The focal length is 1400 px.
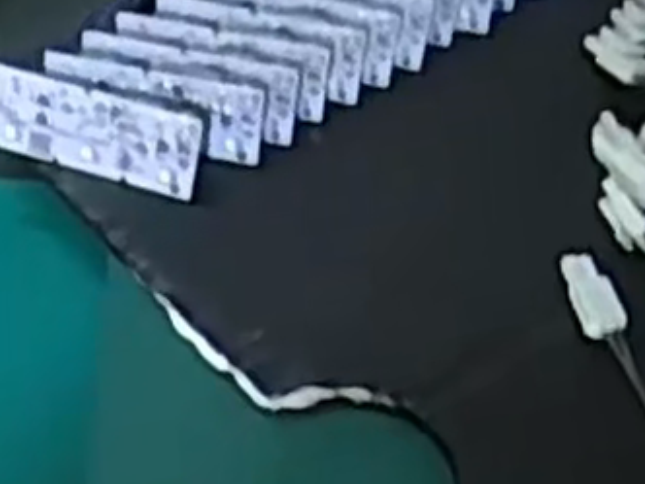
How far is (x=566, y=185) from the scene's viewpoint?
1.373ft

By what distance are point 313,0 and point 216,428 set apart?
5.75 inches

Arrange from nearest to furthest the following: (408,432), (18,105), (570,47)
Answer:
(408,432) → (18,105) → (570,47)

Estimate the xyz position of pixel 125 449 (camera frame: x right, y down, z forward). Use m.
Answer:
(-0.050, 0.053, 0.354)

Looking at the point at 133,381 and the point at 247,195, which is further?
the point at 247,195

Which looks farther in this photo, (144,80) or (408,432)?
(144,80)

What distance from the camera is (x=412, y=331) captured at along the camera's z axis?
1.250 ft

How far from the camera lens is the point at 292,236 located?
402 mm

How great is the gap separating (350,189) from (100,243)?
7.7 centimetres

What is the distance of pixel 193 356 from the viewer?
1.221 ft

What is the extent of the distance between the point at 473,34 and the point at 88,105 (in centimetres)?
13.5

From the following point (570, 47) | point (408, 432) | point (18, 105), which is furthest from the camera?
point (570, 47)

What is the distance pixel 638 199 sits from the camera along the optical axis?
1.320 ft

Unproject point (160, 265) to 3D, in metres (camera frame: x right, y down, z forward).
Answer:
(-0.045, 0.007, 0.389)

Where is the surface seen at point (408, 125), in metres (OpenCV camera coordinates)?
(0.027, -0.036, 0.436)

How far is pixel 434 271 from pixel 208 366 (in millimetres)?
72

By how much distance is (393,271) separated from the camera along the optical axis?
396 millimetres

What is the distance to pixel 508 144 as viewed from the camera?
430mm

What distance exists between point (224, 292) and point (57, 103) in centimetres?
7.5

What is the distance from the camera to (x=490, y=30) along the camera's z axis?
464 mm

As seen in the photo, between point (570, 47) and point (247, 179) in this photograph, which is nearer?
point (247, 179)

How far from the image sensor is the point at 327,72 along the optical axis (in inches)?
16.78

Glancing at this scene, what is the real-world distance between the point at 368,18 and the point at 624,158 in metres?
0.090
